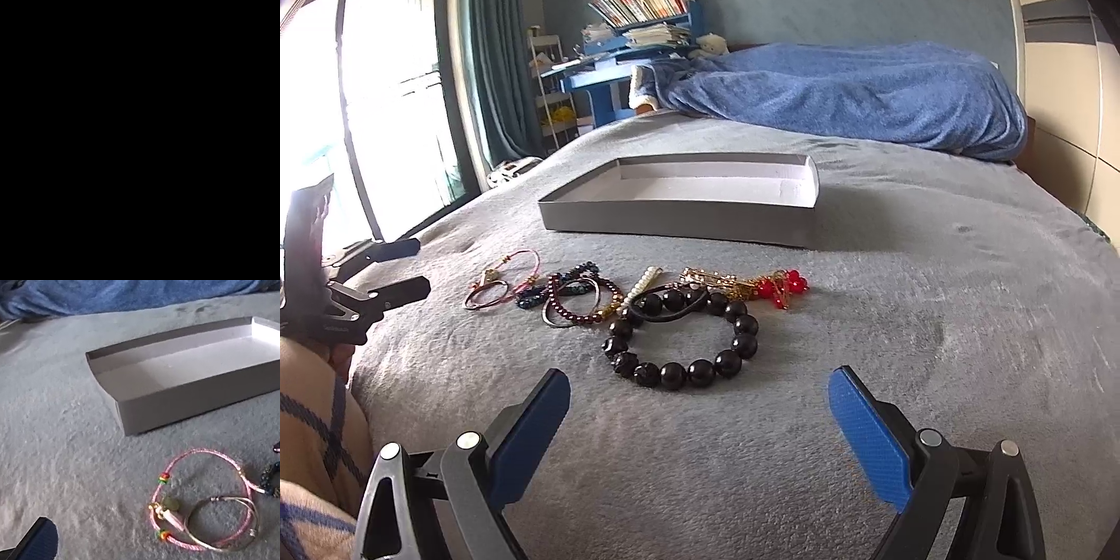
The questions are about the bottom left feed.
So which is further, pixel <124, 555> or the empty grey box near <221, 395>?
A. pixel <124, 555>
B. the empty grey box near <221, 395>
B

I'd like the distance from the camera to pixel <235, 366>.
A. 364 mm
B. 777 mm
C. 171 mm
A

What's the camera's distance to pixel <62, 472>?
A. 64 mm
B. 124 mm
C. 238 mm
C

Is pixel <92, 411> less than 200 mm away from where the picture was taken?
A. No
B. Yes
A

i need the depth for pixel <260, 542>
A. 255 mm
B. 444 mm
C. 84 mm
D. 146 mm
D

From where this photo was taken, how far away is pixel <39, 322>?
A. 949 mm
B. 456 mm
A

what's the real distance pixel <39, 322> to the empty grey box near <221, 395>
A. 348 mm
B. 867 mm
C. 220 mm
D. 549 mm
B

